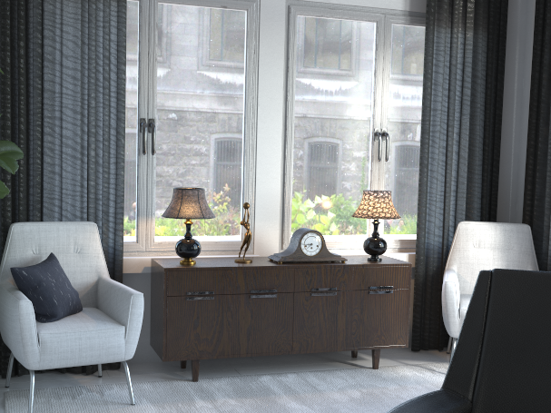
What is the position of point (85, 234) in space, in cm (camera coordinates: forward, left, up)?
(413, 97, -14)

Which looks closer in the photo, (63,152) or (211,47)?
(63,152)

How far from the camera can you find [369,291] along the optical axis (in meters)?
4.41

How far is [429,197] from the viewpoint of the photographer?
4918 mm

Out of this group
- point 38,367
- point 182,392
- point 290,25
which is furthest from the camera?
point 290,25

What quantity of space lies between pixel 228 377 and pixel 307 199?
1181 mm

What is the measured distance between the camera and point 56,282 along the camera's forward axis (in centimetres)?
378

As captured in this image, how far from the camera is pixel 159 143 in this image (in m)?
4.51

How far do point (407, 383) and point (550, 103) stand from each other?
6.30 ft

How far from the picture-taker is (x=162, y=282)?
4097 mm

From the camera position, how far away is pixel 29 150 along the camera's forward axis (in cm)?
418

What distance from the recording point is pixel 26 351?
139 inches

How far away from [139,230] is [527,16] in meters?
2.82

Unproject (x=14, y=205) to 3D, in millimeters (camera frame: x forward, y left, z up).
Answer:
(4157, 1339, 4)

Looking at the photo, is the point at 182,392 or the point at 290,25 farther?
the point at 290,25

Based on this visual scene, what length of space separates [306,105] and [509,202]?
5.05ft

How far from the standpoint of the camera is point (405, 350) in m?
4.98

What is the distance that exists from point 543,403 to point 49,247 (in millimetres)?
2510

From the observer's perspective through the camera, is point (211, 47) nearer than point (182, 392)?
No

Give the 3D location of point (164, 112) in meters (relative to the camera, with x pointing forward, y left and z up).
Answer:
(4.51, 0.62, 0.52)

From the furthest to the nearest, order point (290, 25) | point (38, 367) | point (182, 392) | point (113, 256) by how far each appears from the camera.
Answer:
point (290, 25)
point (113, 256)
point (182, 392)
point (38, 367)

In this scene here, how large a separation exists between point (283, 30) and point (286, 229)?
1.15 meters

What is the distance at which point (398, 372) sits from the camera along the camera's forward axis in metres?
4.45
